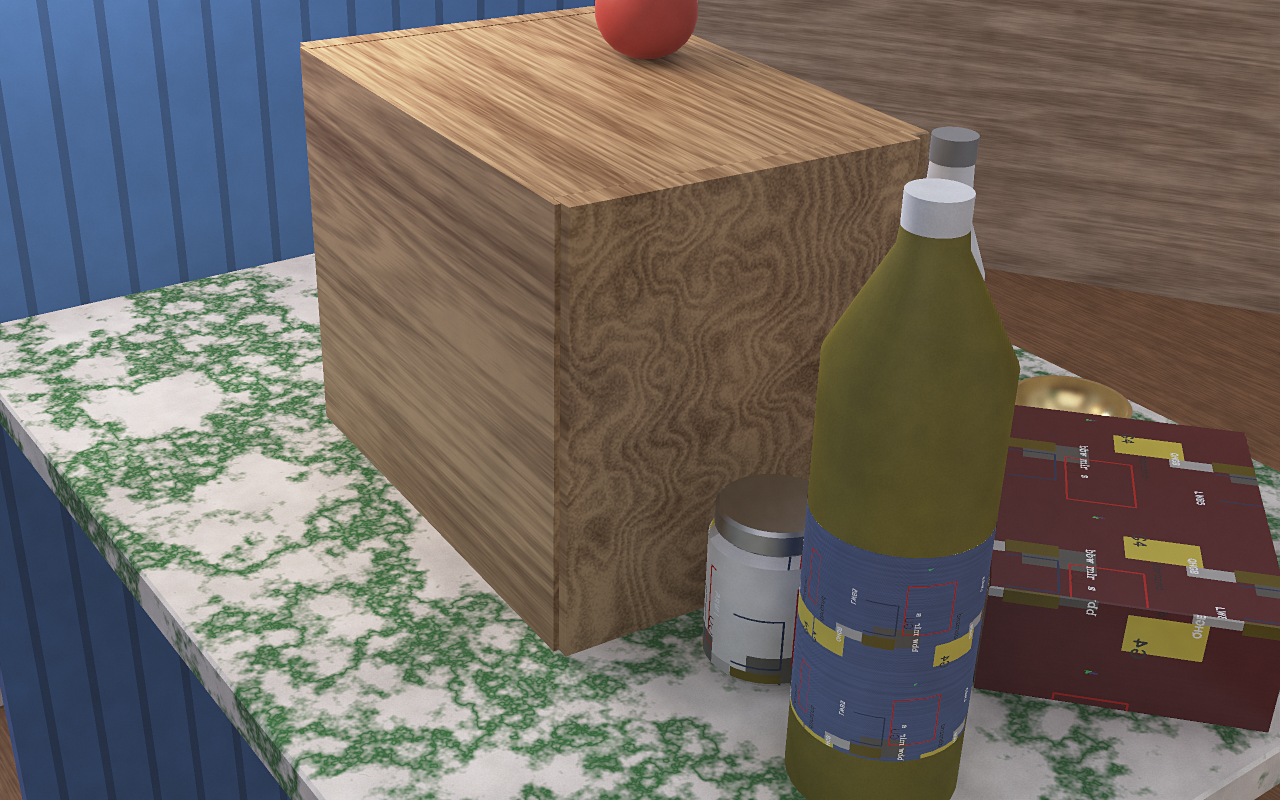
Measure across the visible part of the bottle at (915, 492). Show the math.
Physical size ≈ 8.5 cm
Edge pixels: (809, 483), (999, 500)
Size in pixels = √((999 - 809)² + (500 - 483)²) = 191 px
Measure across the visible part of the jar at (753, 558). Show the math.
Physical size ≈ 11.2 cm
Edge pixels: (743, 681), (761, 474)
Size in pixels = √((761 - 743)² + (681 - 474)²) = 208 px
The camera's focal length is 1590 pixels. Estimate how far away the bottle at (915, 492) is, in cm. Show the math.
Depth = focal length × physical size / size in pixels = 1590 × 8.5 / 191 = 70.8 cm
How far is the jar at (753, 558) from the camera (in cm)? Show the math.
Depth = focal length × physical size / size in pixels = 1590 × 11.2 / 208 = 85.6 cm
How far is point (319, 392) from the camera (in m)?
1.164
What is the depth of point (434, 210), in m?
0.892
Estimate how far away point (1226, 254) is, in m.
3.214
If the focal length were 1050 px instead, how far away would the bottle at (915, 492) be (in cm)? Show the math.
Depth = focal length × physical size / size in pixels = 1050 × 8.5 / 191 = 46.7 cm
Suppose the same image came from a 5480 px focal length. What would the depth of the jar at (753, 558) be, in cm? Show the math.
Depth = focal length × physical size / size in pixels = 5480 × 11.2 / 208 = 295.1 cm
